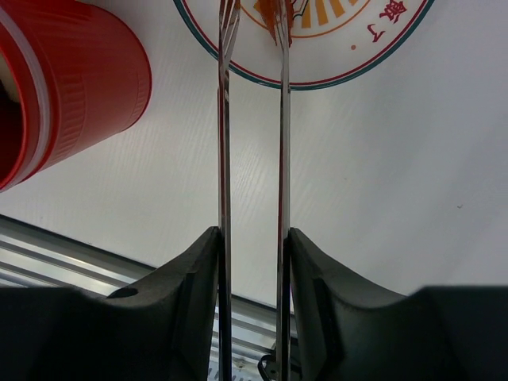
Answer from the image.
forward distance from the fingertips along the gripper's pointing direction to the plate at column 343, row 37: 16.6 cm
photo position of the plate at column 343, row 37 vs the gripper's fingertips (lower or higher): Higher
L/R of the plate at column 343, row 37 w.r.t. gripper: Right
